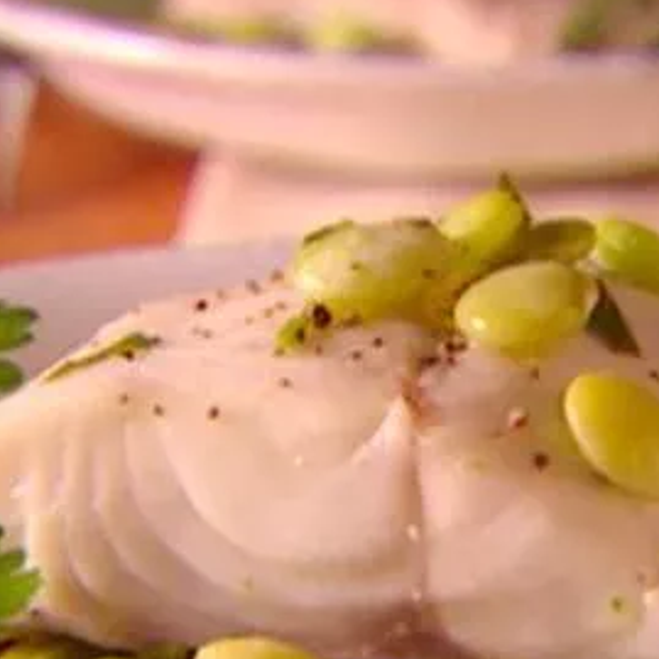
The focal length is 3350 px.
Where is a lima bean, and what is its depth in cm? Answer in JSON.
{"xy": [373, 268], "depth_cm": 42.3}
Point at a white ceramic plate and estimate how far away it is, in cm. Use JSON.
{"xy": [478, 109], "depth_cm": 67.8}
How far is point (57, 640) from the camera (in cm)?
42.5
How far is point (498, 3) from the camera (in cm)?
76.9
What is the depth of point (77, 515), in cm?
42.3
